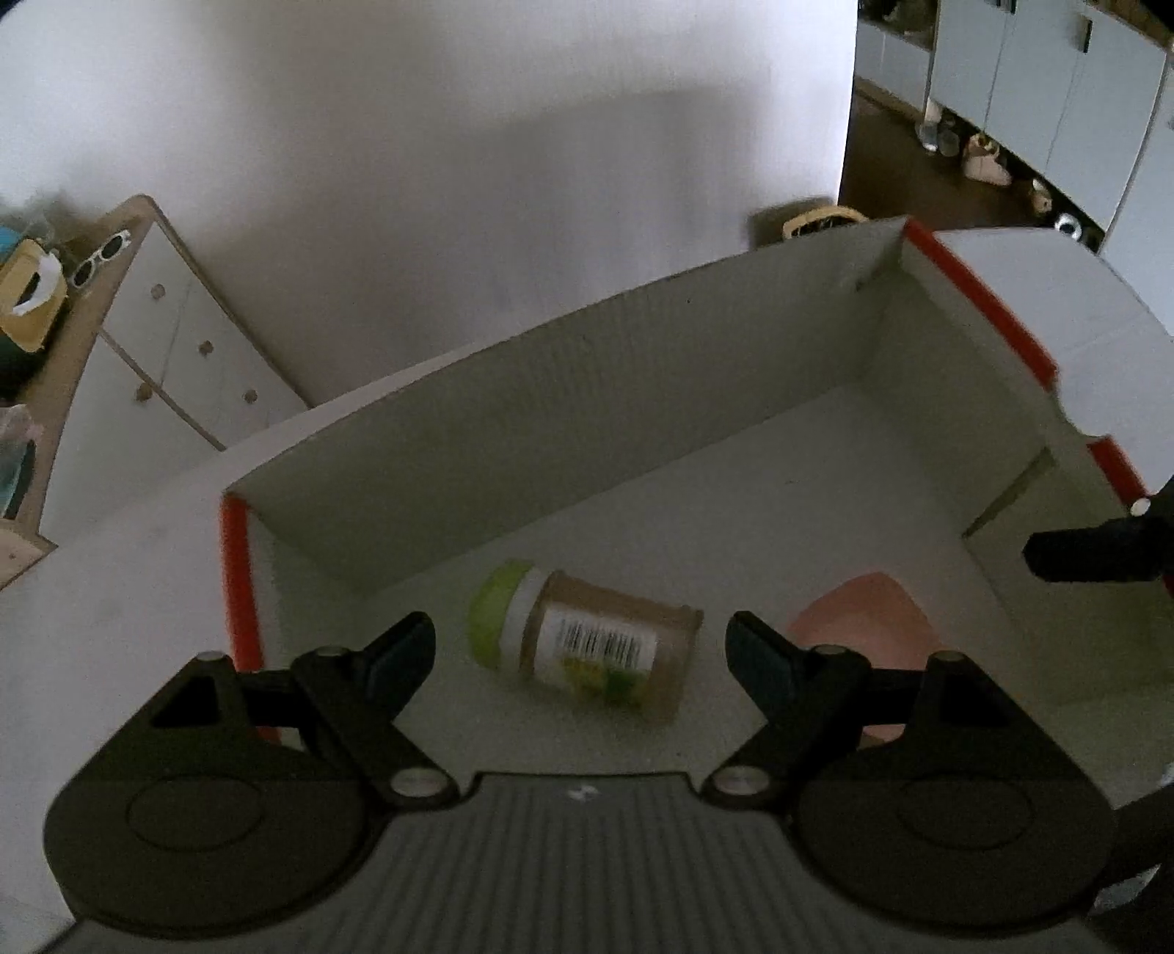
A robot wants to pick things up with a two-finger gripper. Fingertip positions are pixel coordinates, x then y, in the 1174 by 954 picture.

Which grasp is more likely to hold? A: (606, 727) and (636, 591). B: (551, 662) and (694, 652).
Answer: A

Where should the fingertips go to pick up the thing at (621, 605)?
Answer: [[523, 731], [641, 568]]

